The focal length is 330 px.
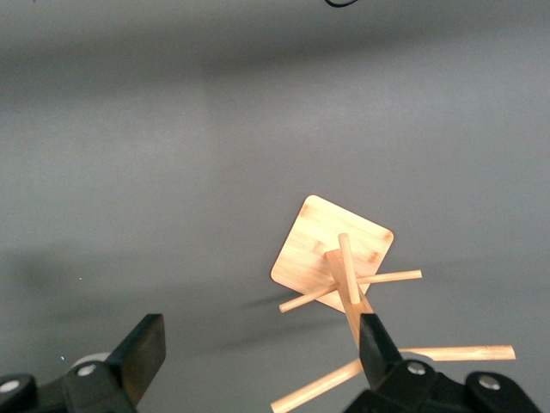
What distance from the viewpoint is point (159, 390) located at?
60.7cm

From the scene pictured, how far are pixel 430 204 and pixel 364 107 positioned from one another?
0.642 ft

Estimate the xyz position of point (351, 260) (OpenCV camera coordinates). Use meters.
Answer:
(0.072, 0.051, 0.326)

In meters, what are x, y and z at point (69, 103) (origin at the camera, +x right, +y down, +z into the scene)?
(-0.356, -0.178, 0.563)

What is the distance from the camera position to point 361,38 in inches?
21.19

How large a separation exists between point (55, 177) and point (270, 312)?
44.5 centimetres

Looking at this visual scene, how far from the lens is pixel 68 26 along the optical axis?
1.806 feet

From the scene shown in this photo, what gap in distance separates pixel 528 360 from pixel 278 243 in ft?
1.595

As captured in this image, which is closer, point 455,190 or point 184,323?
point 455,190

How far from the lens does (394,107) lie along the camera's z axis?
1.794 ft

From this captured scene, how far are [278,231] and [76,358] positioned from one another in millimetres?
442

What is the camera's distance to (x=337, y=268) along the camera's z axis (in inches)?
18.56

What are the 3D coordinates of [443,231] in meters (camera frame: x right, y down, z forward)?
(0.282, 0.041, 0.564)

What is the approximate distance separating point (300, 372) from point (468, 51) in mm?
616

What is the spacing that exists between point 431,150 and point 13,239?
0.746m

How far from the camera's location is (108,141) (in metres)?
0.567

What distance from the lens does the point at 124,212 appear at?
57.8 centimetres

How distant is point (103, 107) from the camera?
0.562 m

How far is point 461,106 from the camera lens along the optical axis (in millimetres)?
543

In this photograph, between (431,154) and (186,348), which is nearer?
(431,154)

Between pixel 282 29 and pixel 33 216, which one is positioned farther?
pixel 33 216
